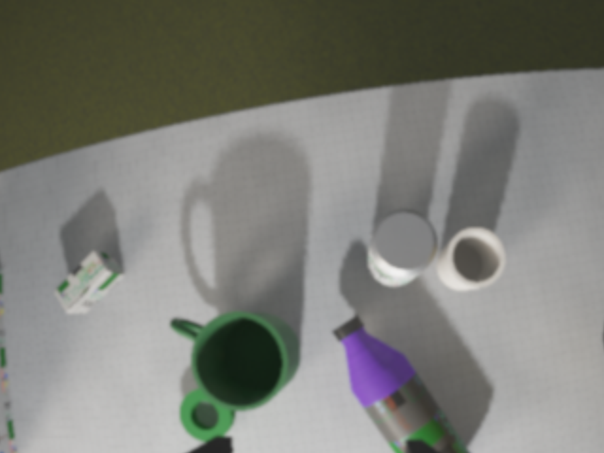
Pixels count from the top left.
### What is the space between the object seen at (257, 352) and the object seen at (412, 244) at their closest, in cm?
10.0

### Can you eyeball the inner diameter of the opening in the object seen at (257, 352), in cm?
7.9

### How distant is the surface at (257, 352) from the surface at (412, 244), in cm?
21.8

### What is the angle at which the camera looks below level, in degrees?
77

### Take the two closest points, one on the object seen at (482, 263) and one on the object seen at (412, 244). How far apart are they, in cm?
1.7

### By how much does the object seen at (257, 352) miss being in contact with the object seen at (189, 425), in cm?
1.4

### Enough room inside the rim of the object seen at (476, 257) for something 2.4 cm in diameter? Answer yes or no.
yes

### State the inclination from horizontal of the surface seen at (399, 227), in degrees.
0

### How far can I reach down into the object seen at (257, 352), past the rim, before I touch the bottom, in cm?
8.9

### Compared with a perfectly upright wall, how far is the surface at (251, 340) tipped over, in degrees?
90

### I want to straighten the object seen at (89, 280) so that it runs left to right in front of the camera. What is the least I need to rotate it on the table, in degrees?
40

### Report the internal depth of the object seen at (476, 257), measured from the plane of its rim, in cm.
6.6

